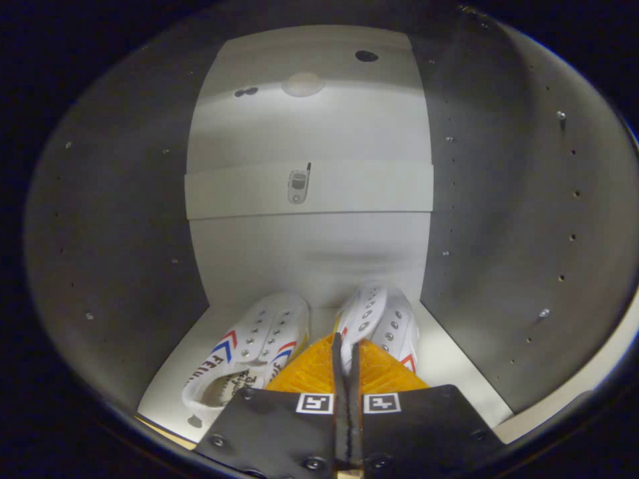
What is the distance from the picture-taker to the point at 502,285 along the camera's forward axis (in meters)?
0.13

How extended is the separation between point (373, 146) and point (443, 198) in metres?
0.12

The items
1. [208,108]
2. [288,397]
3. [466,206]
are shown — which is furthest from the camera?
[208,108]

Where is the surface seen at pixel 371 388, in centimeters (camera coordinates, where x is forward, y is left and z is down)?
(7.4, -2.1, 7.7)

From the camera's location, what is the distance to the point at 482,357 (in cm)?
13.9

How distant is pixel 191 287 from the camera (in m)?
0.27

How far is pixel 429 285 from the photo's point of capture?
273mm

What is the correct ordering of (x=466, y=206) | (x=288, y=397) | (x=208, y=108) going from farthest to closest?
(x=208, y=108) → (x=466, y=206) → (x=288, y=397)

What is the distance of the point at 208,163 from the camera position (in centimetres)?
25.3

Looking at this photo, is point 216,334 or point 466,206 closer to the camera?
point 466,206

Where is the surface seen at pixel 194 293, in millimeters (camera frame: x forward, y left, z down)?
(275, 188, 86)

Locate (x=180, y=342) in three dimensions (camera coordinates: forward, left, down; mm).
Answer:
(213, 189, 149)

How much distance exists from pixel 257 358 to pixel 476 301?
8.60 inches

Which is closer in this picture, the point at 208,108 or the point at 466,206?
the point at 466,206

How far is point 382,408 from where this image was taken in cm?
5.3

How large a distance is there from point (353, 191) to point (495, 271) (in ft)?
0.62

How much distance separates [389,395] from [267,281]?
0.840ft

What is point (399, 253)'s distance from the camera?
0.925 feet

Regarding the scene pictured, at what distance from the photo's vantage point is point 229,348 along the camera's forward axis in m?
0.17

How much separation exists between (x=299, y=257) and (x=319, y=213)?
0.07 m

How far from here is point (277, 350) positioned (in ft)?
0.57

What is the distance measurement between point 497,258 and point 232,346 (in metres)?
0.26
